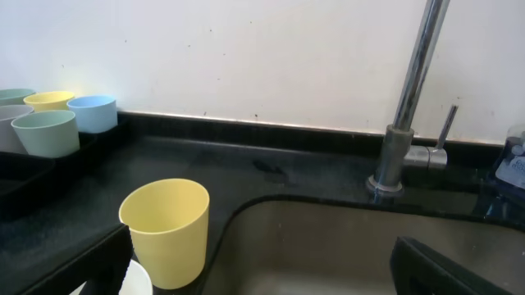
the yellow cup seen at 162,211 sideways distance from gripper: left 4.1 inches
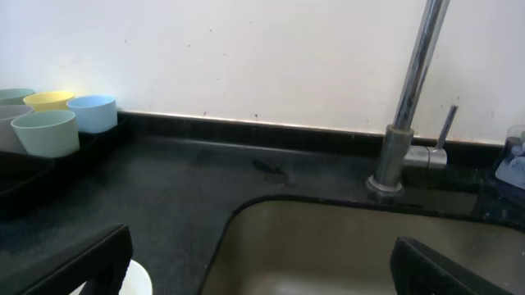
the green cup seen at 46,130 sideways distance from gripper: left 12.1 inches
